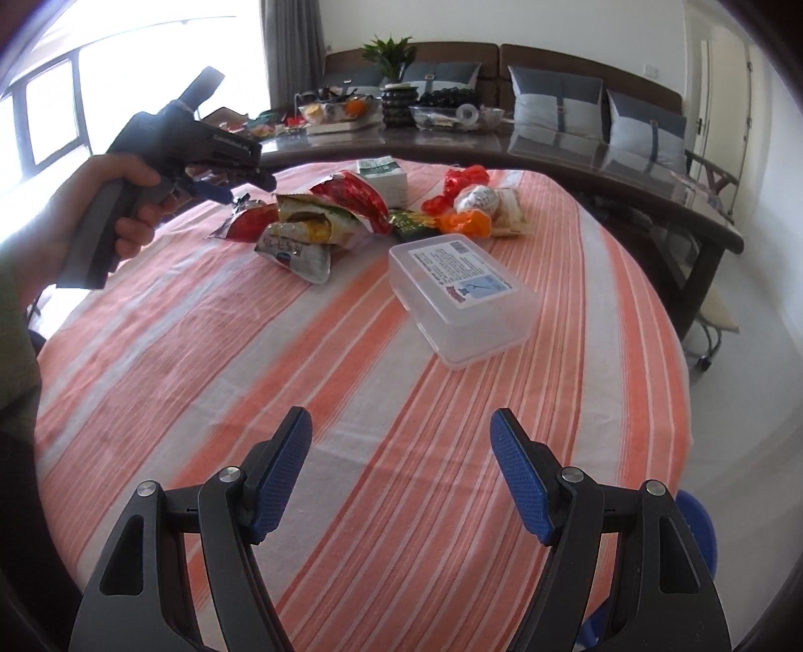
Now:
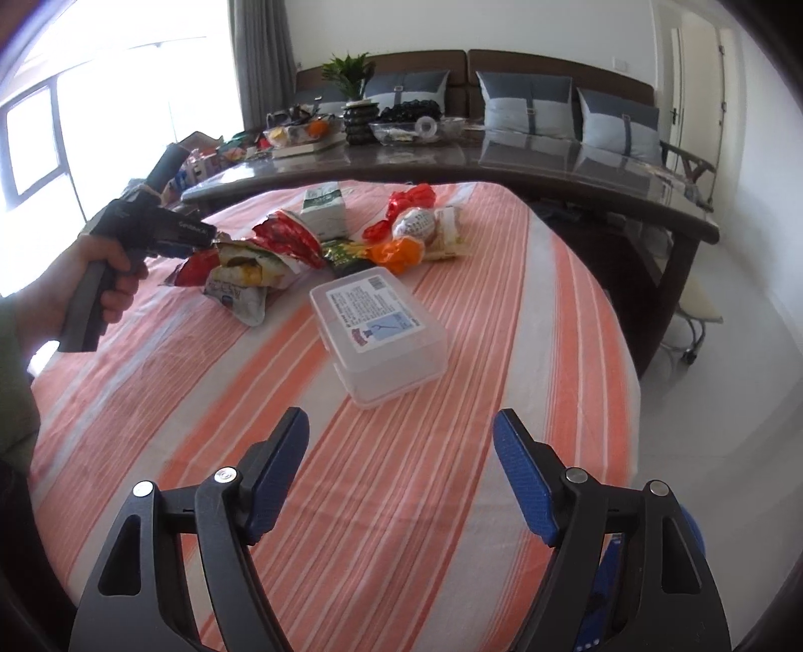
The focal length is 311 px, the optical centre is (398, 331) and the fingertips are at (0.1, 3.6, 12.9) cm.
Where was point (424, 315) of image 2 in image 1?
[513, 279]
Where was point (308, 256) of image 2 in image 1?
[376, 218]
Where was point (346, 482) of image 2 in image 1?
[442, 444]
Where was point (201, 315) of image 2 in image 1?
[250, 273]
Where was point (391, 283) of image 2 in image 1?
[474, 249]
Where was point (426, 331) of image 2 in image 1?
[518, 294]
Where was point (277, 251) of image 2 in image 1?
[348, 209]
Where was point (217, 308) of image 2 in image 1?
[269, 266]
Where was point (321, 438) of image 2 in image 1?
[409, 400]
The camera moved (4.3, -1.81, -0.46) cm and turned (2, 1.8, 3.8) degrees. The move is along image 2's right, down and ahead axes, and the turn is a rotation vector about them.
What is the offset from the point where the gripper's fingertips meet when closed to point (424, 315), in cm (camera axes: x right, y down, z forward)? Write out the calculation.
Same point in image 1: (513, 279)
Lens distortion: too large to triangulate
Depth by eye ≈ 16.9 cm
Right of the camera = (x − centre x) × depth / focal length = (424 − 398) × 16.9 / 311 = 1.4 cm
Down from the camera = (y − centre y) × depth / focal length = (315 − 331) × 16.9 / 311 = -0.9 cm
Offset = (right, down, depth) − fingertips = (1.4, -0.9, 16.9) − (0.1, 3.6, 12.9) = (1.3, -4.5, 4.0) cm
Between the fingers? no
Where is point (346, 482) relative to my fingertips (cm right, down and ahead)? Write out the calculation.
Same point in image 1: (442, 444)
Lens distortion: too large to triangulate
Depth by eye ≈ 13.2 cm
Right of the camera ≈ -2.4 cm
Down from the camera ≈ 7.1 cm
Offset = (right, down, depth) − fingertips = (-2.4, 7.1, 13.2) − (0.1, 3.6, 12.9) = (-2.5, 3.5, 0.3) cm
Between the fingers? no
